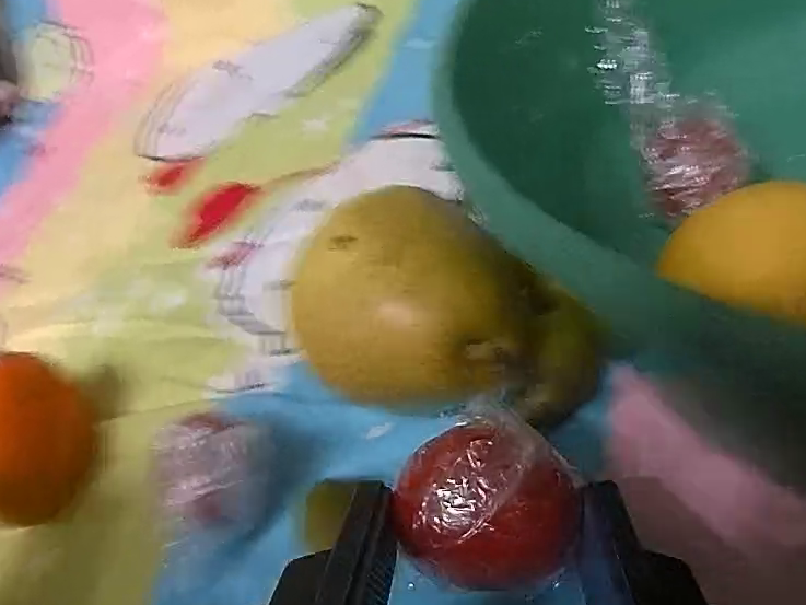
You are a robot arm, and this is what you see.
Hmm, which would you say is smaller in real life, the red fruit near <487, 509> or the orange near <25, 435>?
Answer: the red fruit
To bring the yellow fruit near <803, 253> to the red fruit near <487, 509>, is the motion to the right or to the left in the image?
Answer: left
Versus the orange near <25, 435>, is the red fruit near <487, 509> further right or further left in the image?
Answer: right
